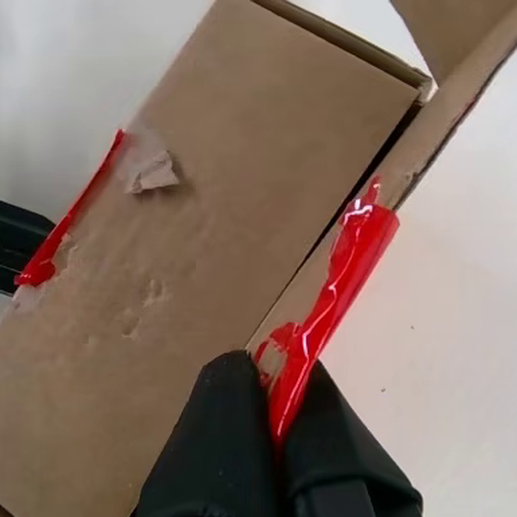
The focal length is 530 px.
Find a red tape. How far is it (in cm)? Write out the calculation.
Pixel: (368, 224)
Opposite edges: (268, 397), (378, 194)
Apparent size = sqrt((378 - 268)^2 + (397 - 194)^2) = 231 px
Real size ≈ 3.0 cm
Distance = focal length * real size / apparent size = 530 * 3.0 / 231 = 6.9 cm
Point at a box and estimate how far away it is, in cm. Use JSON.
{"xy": [275, 113], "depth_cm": 12.1}
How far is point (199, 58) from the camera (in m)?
0.122
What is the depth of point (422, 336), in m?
0.206
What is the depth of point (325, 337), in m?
0.068
